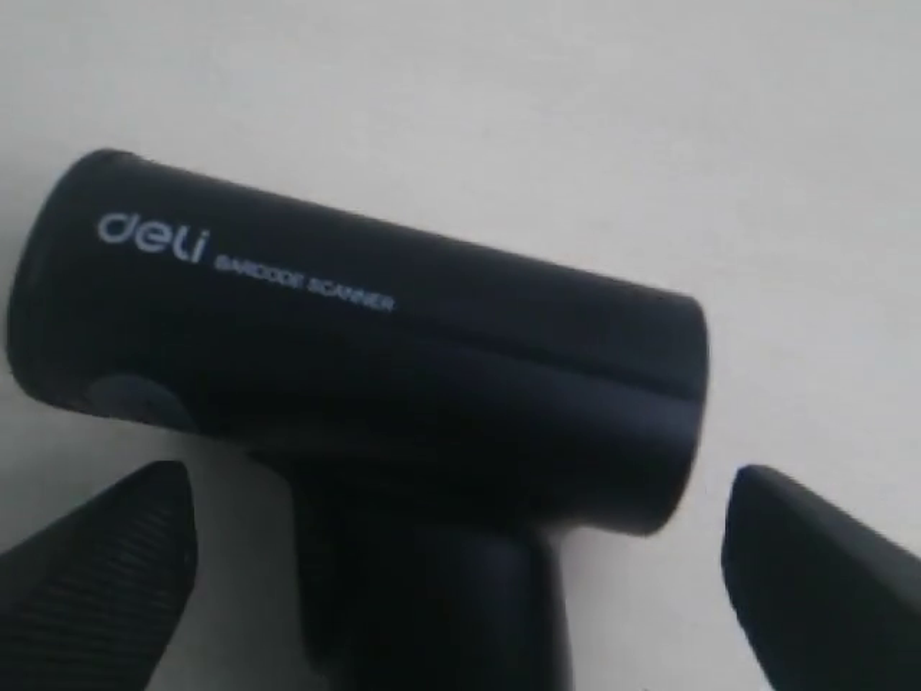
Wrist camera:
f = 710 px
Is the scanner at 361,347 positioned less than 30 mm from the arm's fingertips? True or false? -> False.
